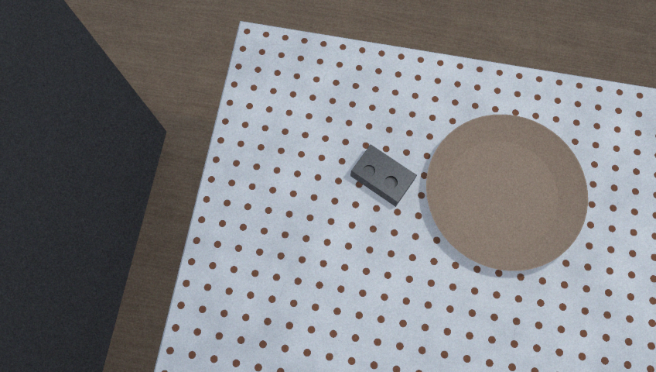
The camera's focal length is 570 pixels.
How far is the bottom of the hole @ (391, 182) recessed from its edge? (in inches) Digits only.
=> 0.3
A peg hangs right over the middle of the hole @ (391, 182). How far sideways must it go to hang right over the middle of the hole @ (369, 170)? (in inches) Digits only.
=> 1.2
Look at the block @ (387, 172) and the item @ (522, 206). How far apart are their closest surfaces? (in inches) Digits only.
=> 0.5
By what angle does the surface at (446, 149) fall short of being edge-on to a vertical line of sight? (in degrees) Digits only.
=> 53
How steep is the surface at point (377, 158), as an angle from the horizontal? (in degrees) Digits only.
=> 0
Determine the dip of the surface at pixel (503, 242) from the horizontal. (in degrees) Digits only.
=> 0
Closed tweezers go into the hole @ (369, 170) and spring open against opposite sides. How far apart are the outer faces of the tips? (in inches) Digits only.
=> 0.6
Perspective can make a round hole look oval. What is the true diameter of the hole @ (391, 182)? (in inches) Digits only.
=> 0.7
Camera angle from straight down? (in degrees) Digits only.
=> 15
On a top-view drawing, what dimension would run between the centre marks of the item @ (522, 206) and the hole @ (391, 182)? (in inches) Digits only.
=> 5.7
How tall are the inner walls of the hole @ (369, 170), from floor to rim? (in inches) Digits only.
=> 0.2
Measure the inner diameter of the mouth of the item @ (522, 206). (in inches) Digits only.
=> 7.8
